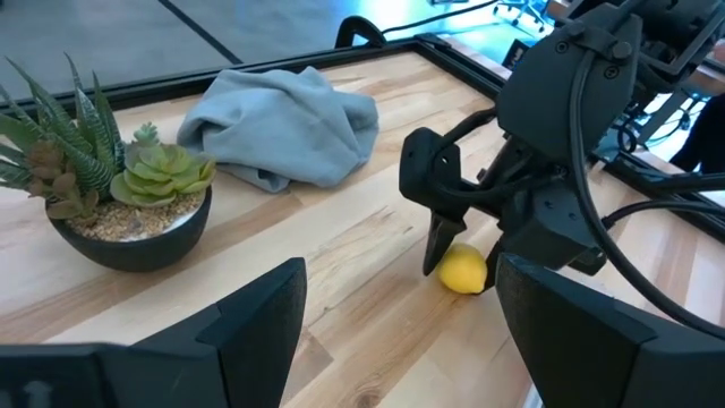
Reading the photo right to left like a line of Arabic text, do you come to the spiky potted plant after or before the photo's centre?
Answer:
after
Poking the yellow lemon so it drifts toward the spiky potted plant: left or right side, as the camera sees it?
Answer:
right
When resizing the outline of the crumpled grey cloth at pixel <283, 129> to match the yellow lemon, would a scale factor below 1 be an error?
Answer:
no
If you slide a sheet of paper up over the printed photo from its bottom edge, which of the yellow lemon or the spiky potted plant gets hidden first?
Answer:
the yellow lemon
